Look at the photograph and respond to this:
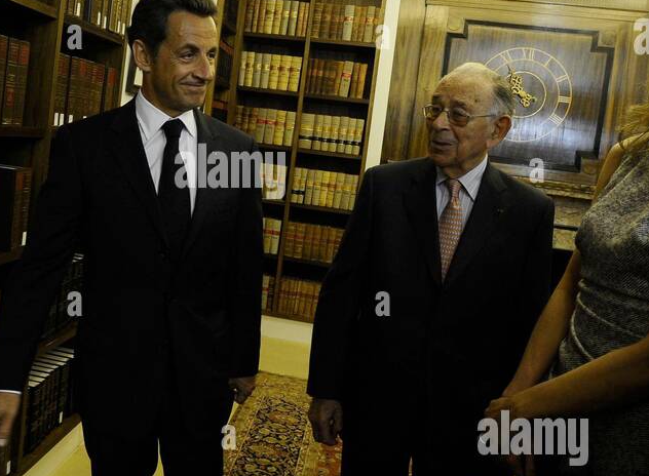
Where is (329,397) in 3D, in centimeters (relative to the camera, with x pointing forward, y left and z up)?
(188, 0, -43)

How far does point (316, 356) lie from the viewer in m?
1.89

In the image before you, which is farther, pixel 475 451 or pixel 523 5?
pixel 523 5

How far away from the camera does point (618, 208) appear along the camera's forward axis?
1.44 m

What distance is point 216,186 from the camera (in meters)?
1.75

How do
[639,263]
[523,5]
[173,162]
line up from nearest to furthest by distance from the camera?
1. [639,263]
2. [173,162]
3. [523,5]

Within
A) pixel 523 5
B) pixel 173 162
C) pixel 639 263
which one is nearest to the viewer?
pixel 639 263

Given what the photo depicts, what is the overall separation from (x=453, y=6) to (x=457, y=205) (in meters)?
3.96

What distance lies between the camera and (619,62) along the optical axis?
17.3 ft

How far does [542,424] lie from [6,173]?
1766 mm

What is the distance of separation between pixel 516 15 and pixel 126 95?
3.36 meters

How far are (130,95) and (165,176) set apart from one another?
67.5 inches

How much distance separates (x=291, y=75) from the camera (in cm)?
538

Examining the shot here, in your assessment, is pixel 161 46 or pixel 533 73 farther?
pixel 533 73

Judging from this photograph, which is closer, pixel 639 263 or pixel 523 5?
pixel 639 263

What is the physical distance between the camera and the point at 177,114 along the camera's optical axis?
5.67 ft

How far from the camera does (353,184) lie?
18.0 feet

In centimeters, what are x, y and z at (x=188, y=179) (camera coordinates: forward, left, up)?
(170, 35, 15)

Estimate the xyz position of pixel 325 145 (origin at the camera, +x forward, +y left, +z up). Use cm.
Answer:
(548, 2, 75)

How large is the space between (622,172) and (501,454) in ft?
2.24

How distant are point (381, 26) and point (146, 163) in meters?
4.10

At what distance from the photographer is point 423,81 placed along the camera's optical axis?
5428mm

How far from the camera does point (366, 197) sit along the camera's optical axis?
6.22 ft
